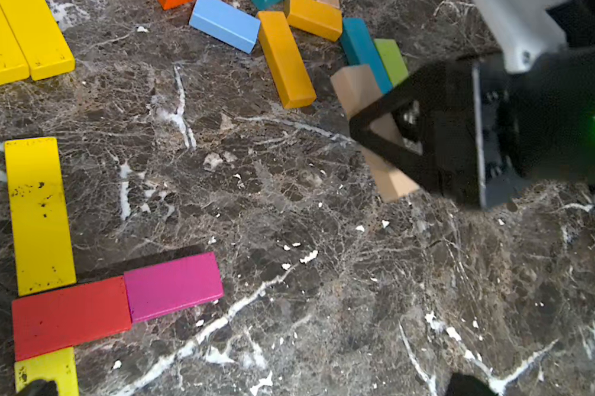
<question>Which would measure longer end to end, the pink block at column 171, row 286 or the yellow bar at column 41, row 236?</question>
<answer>The yellow bar.</answer>
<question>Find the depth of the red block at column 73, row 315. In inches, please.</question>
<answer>Around 8.8 inches.</answer>
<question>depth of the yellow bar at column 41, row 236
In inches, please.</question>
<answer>Around 9.2 inches.</answer>
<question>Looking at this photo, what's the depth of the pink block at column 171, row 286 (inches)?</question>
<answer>Around 9.8 inches.</answer>
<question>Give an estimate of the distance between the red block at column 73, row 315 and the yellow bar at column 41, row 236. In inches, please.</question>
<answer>Around 1.9 inches.</answer>
